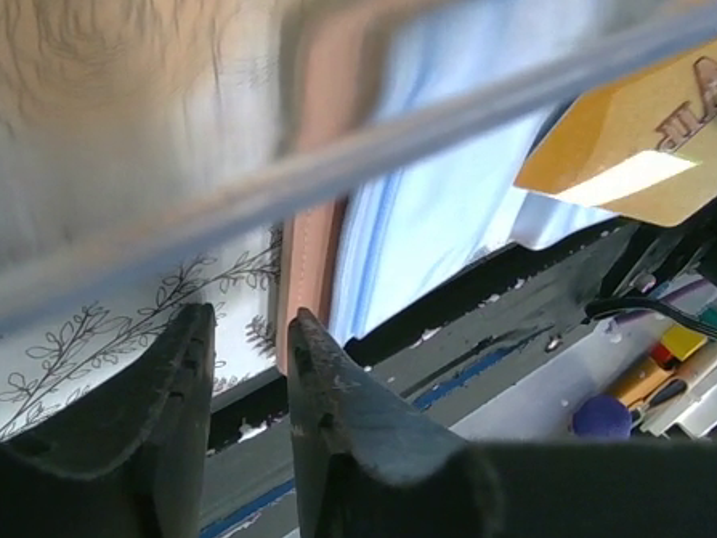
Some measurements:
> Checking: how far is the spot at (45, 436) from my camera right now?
approximately 0.074 meters
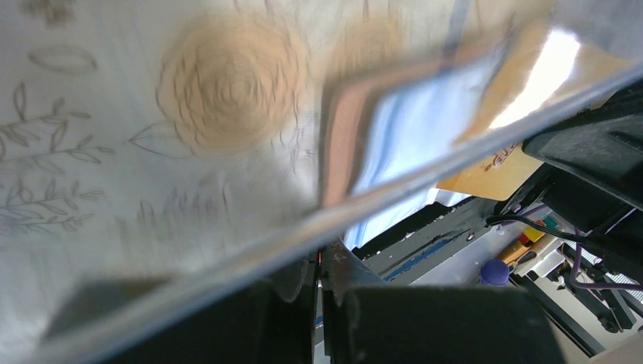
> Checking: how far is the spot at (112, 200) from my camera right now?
approximately 0.084 meters
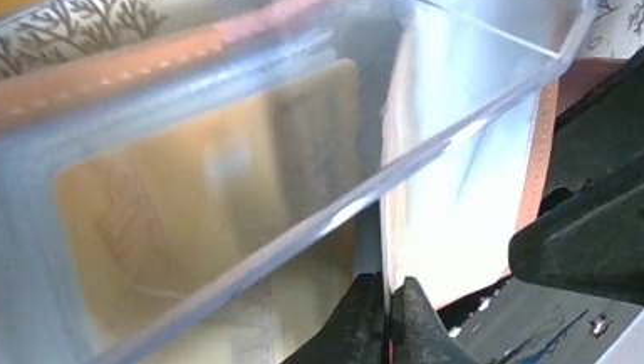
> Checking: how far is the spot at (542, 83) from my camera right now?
approximately 0.184 meters
